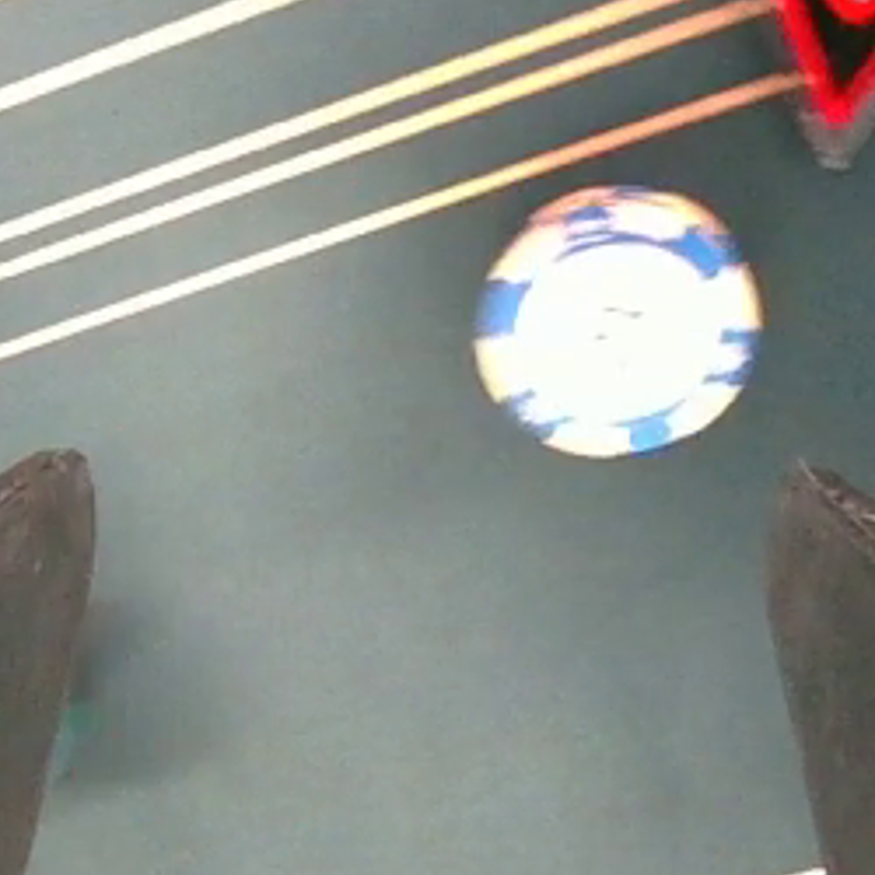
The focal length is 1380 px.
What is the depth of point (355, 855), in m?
0.269
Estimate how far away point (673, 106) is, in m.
0.221
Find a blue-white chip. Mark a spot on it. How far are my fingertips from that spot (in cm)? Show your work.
Where the fingertips would meet: at (427, 488), depth ≈ 14.9 cm
Blue-white chip: at (621, 302), depth ≈ 20.7 cm
Ahead = object depth − fingertip depth = 20.7 − 14.9 = 5.8 cm
Right of the fingertips ≈ 2.8 cm
Down from the fingertips ≈ -2.0 cm
Distance = √(ahead² + right² + down²) = √(5.8² + 2.8² + (-2.0)²) = 6.7 cm
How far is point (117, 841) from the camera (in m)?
0.271
